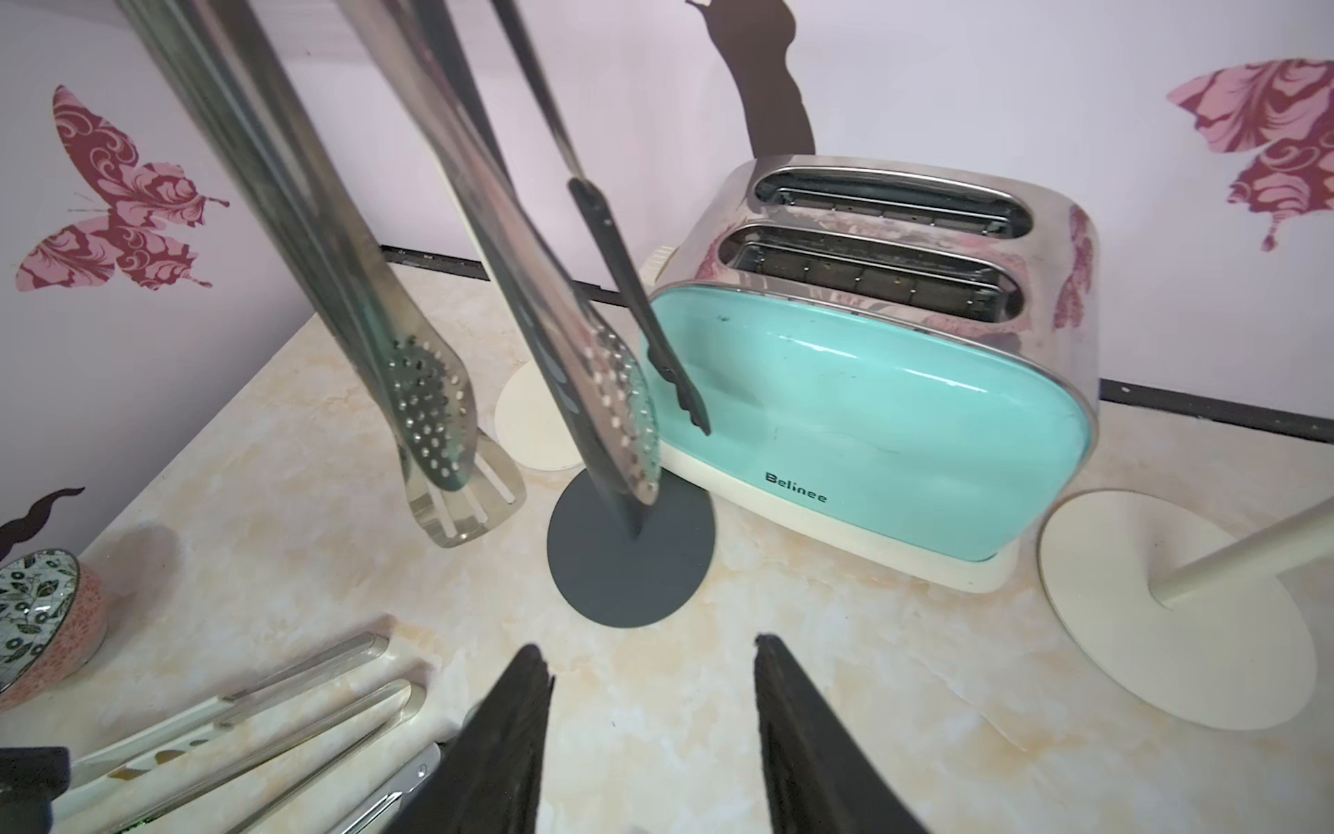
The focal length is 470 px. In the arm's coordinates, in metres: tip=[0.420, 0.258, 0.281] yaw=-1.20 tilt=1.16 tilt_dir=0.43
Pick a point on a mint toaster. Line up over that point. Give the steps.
Mint toaster: pixel (854, 377)
Going straight down, the gripper lands at: (710, 770)
Error right in the image ~ 0.090 m
Error up in the image ~ 0.136 m
Image right, in the arm's axes = (cos(yaw), sin(yaw)) = (cos(-1.20), sin(-1.20)) = (0.362, -0.932)
Image up, in the arm's axes = (-sin(yaw), cos(yaw)) = (0.932, 0.362)
Move = error right * image right + error up * image up = 0.090 * (0.362, -0.932) + 0.136 * (0.932, 0.362) = (0.159, -0.035) m
Goal = tip + move = (0.420, 0.258) + (0.159, -0.035) = (0.579, 0.223) m
Distance to move = sqrt(0.159**2 + (-0.035)**2) = 0.163 m
Already lined up (within 0.02 m)? 0.163 >= 0.02, so no
